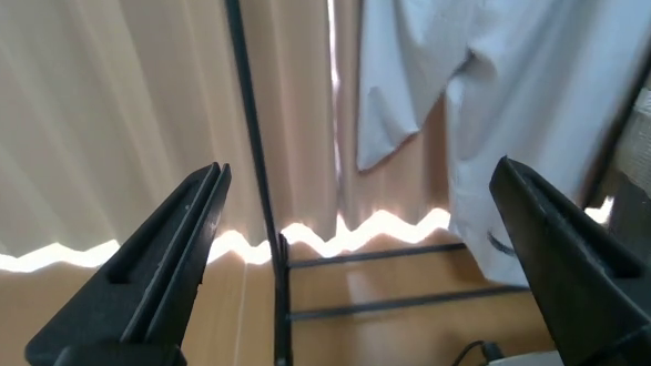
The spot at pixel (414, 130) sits 80.7 cm from the camera.
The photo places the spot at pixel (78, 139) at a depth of 83.5 cm.
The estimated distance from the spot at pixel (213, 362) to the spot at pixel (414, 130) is 68.1 cm.
